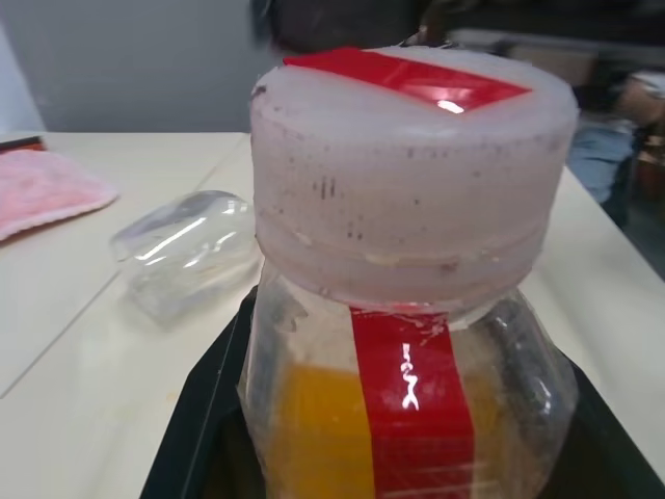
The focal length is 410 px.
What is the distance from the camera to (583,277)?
0.298 metres

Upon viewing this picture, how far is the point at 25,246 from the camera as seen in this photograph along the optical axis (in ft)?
1.189

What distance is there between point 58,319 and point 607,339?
0.355 metres

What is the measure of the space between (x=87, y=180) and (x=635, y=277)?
0.533 metres

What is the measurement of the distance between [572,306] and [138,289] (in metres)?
0.279

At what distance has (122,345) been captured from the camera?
0.256 meters

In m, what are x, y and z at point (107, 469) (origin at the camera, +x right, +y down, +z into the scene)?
(-0.103, 0.101, 0.189)

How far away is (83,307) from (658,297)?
1.307 feet

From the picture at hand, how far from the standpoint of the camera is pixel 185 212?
0.873 feet

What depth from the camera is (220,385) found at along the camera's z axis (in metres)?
0.064

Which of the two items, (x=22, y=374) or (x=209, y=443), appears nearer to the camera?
(x=209, y=443)

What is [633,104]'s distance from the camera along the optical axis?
139 mm

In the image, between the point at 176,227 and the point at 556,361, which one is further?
the point at 176,227

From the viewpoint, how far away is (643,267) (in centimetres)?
30.9

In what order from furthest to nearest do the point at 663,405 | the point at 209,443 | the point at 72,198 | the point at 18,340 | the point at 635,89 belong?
the point at 72,198 > the point at 18,340 > the point at 663,405 > the point at 635,89 > the point at 209,443

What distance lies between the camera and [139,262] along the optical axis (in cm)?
24.0

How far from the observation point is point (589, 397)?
6.5 centimetres

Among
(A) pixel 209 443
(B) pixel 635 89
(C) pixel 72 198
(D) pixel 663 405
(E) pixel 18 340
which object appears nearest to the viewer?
(A) pixel 209 443

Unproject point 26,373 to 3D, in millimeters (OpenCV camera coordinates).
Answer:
(-179, 72, 239)

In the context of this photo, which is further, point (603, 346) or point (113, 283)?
point (113, 283)

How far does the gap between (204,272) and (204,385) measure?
0.710 ft

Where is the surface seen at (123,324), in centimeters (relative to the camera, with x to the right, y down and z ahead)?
(-13.8, 4.9, 27.3)
